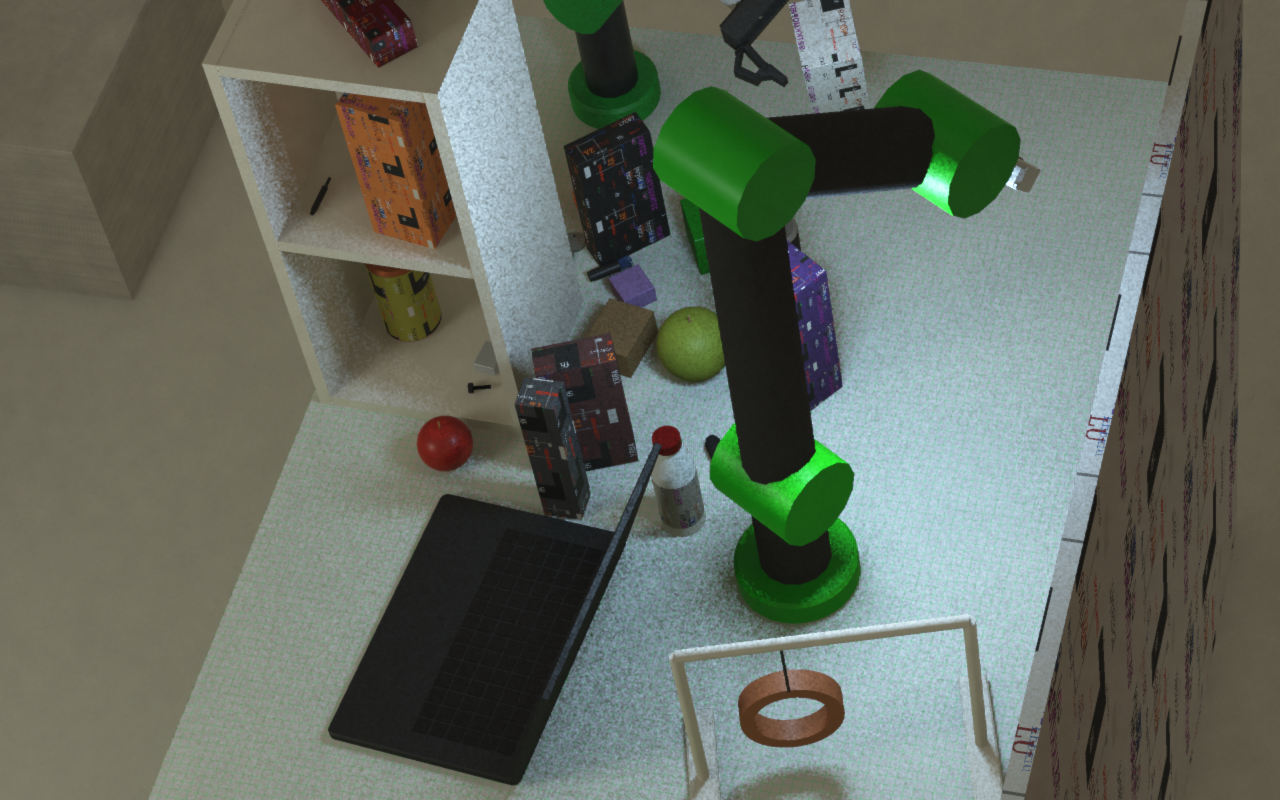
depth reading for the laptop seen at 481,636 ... 3.41 metres
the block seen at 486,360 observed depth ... 3.62 metres
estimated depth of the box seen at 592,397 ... 3.44 metres
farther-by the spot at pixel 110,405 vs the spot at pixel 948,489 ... 1.42 metres
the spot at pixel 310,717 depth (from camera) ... 3.39 metres
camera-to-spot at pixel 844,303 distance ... 3.64 metres
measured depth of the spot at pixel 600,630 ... 3.41 metres
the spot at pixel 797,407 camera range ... 3.16 metres
